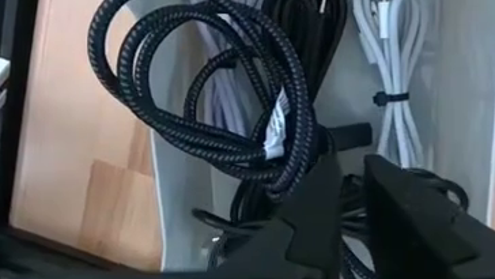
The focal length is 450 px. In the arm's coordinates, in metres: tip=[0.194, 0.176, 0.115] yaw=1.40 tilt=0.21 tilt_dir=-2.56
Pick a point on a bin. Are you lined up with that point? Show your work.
Bin: at (472, 22)
Going straight down, the gripper lands at: (371, 90)
Error right in the picture ~ 0.042 m
Error up in the picture ~ 0.036 m
Picture right, in the arm's axes = (cos(yaw), sin(yaw)) = (cos(1.40), sin(1.40)) = (0.170, 0.985)
Picture up, in the arm's axes = (-sin(yaw), cos(yaw)) = (-0.985, 0.170)
Move = error right * picture right + error up * picture up = 0.042 * (0.170, 0.985) + 0.036 * (-0.985, 0.170) = (-0.028, 0.047) m
Goal = tip + move = (0.194, 0.176) + (-0.028, 0.047) = (0.166, 0.223) m
Distance to move = sqrt((-0.028)**2 + 0.047**2) = 0.055 m
Lined up (within 0.02 m)? 0.055 >= 0.02, so no
